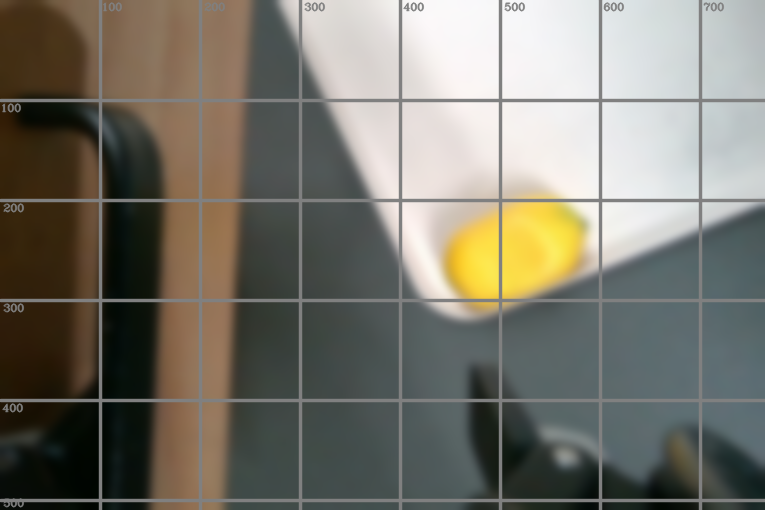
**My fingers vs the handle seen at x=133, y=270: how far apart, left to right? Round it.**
3 cm left

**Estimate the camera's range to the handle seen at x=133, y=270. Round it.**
12 cm

